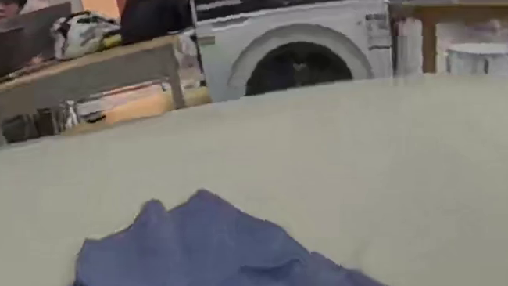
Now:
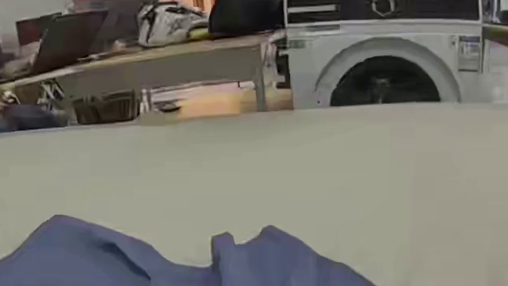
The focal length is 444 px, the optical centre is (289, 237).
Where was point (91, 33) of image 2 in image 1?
[10, 51]
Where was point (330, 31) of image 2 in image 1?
[238, 24]
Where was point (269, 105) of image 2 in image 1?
[187, 102]
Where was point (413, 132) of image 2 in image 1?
[321, 110]
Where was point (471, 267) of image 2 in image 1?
[355, 227]
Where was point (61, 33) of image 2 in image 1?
out of view
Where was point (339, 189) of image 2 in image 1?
[239, 172]
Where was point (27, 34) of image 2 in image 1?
out of view
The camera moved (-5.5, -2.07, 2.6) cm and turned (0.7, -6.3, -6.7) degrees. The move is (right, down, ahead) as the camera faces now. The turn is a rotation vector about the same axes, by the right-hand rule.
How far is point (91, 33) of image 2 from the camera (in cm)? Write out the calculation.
In image 1: (10, 51)
Lens distortion: too large to triangulate
Depth ≈ 131.2 cm
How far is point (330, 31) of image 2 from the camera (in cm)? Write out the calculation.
In image 1: (238, 24)
Lens distortion: too large to triangulate
Depth ≈ 121.8 cm
